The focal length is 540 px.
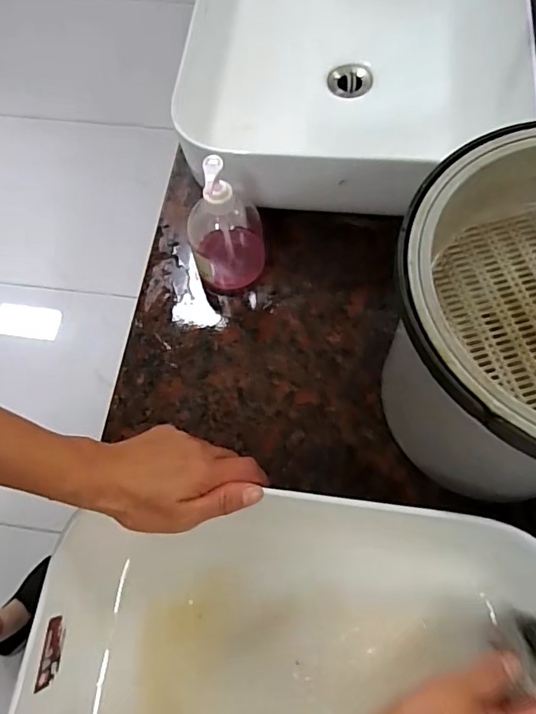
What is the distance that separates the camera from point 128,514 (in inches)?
15.13

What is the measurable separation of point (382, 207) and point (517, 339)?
26.2 cm

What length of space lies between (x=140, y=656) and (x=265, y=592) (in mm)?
116

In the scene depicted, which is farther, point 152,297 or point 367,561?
point 152,297

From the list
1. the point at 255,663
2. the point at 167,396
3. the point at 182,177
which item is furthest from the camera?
the point at 182,177

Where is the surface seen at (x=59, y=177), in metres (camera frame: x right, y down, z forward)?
(-0.730, -0.634, 1.842)

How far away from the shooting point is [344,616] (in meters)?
0.471

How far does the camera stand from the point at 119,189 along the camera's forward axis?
6.001ft

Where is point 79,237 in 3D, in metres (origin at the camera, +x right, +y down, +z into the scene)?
(-0.698, -0.449, 1.954)

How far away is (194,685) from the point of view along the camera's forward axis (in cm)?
45.2

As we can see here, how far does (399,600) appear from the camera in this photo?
46.8 centimetres

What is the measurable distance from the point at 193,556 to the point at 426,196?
0.362 m

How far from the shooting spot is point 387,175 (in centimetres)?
55.5

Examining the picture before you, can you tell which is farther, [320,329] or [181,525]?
[320,329]

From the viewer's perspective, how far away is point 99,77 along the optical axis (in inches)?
65.68

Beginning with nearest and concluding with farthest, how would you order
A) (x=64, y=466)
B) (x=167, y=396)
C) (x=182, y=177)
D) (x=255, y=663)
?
(x=64, y=466) → (x=255, y=663) → (x=167, y=396) → (x=182, y=177)

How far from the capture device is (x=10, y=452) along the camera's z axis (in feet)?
1.122

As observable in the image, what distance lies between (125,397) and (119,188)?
1.429 meters

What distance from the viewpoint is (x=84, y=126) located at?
5.571 ft

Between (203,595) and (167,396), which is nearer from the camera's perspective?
(203,595)

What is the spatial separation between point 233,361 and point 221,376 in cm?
2.3

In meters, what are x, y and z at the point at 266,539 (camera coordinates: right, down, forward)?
(-0.003, 0.166, 0.500)

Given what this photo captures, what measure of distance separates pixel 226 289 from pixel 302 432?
0.195 meters
